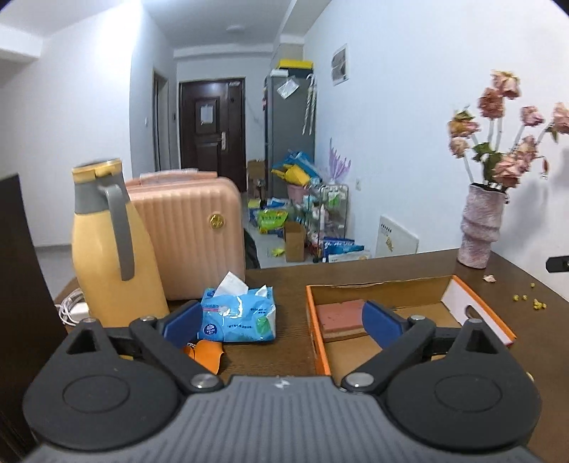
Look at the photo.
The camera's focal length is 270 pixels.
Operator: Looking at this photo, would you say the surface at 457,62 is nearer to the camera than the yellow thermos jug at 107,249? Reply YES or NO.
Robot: NO
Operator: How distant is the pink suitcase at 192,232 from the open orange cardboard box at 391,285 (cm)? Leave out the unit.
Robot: 39.7
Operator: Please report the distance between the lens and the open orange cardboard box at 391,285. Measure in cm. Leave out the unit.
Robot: 49.3
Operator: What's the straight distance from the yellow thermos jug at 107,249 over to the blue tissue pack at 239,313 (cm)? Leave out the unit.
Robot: 23.1
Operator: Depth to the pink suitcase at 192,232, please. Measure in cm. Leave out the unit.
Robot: 46.9
